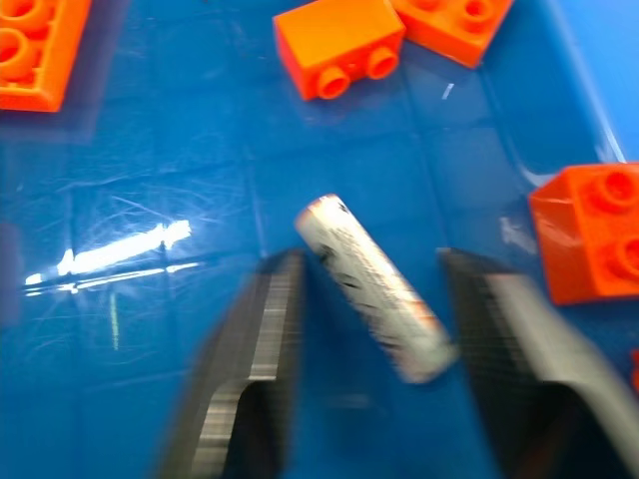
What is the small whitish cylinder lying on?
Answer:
It is lying on a shiny blue surface.
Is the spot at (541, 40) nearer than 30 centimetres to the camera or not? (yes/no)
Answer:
yes
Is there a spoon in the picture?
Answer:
No, there is no spoon in view.
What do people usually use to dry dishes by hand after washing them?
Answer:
A dish towel
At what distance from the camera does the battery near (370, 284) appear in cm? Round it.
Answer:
10 centimetres
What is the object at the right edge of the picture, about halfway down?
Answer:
An orange toy building brick
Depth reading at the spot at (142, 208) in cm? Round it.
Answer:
11 centimetres
